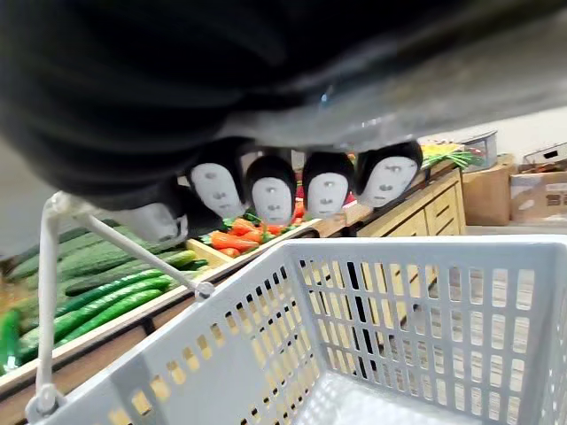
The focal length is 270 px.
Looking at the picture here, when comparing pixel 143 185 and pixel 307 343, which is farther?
pixel 307 343

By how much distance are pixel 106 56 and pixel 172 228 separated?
56 millimetres

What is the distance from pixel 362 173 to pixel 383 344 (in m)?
0.285

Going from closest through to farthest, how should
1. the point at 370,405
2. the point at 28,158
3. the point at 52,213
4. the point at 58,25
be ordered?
1. the point at 58,25
2. the point at 28,158
3. the point at 52,213
4. the point at 370,405

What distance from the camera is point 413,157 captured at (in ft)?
0.250

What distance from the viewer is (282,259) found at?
31.1cm

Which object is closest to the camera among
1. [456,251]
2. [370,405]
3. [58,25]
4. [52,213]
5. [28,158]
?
[58,25]

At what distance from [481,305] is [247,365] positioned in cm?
21.3

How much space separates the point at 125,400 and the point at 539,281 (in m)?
0.299

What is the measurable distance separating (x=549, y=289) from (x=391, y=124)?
0.219 m

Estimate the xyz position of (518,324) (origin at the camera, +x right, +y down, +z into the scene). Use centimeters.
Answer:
(18.8, 7.9, 20.6)

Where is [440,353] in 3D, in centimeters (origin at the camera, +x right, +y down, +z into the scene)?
(15.7, 12.5, 25.6)

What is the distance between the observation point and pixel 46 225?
0.153 m

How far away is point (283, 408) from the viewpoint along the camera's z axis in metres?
0.294

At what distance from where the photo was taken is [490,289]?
206 millimetres

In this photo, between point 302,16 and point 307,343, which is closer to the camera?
point 302,16

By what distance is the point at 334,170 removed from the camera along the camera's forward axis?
0.082 meters

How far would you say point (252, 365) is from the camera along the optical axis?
0.270m

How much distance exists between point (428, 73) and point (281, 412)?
33.6 cm

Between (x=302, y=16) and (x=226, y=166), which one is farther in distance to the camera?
(x=226, y=166)

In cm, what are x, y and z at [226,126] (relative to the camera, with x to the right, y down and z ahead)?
(-1.3, -2.5, 6.8)

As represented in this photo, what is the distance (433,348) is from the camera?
253 mm

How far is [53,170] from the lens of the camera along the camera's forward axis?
0.063m
